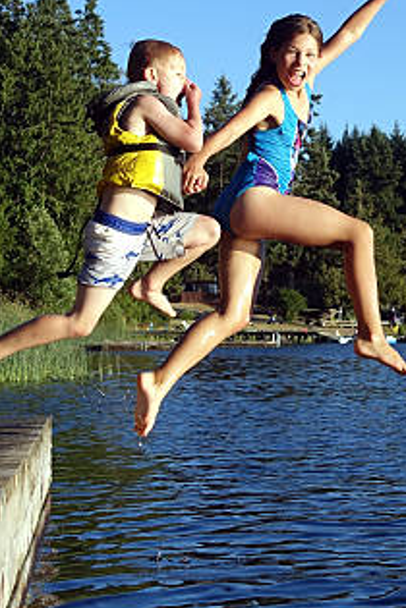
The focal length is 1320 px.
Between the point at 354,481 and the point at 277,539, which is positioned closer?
the point at 277,539

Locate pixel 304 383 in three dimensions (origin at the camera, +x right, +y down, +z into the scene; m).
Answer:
(3.54, 2.76, 45.92)

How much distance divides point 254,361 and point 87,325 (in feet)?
188

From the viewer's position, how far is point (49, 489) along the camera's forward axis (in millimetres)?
16674

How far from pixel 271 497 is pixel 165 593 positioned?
6.16 m

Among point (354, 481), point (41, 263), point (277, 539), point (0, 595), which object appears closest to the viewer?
point (0, 595)

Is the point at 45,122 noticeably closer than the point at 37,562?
No

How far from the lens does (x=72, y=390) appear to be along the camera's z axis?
1367 inches

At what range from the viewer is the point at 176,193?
5.90 metres

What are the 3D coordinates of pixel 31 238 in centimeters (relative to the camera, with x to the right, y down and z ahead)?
(-810, -312, 6239)

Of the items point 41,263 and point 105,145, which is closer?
point 105,145

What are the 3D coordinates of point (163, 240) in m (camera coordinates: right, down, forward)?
(-0.18, -0.29, 6.08)

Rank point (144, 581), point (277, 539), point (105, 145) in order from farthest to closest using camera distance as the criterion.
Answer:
point (277, 539) → point (144, 581) → point (105, 145)

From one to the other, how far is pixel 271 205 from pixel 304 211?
0.46 ft

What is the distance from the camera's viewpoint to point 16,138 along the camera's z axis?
72.9 metres

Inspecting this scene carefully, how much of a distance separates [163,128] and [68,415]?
22.4 meters

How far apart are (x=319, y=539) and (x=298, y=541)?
26 centimetres

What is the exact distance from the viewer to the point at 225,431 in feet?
89.3

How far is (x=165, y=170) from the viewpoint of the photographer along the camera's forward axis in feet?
19.1

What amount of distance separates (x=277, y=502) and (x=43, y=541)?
4.03 meters

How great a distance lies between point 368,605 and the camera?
10876mm

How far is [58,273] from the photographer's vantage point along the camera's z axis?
62.9m

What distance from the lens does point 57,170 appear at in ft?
239
